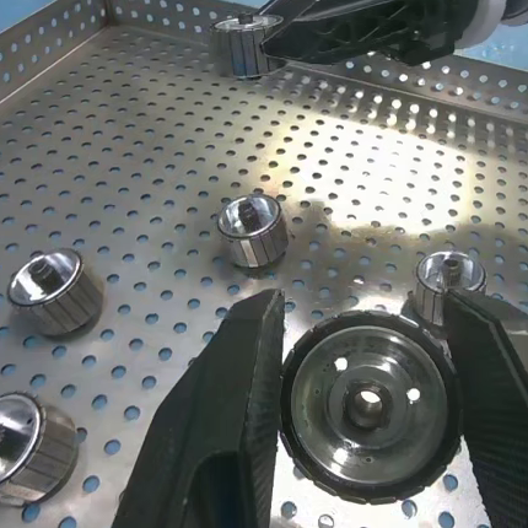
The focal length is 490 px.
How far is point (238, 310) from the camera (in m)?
0.088
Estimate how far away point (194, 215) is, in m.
0.275
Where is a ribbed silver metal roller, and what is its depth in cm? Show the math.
Position in the image: (57, 291)
Endpoints: (31, 260), (81, 324)
Span in pixels = sqrt((81 - 31)^2 + (324 - 260)^2) = 81 px
True span ≈ 3.6 cm
Distance = focal length * true span / span in pixels = 490 * 3.6 / 81 = 21.8 cm
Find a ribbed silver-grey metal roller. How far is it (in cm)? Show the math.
Position in the image: (441, 271)
Endpoints: (414, 307), (470, 258)
Span in pixels = sqrt((470 - 414)^2 + (307 - 258)^2) = 74 px
True span ≈ 3.6 cm
Distance = focal length * true span / span in pixels = 490 * 3.6 / 74 = 23.8 cm
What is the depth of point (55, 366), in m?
0.210
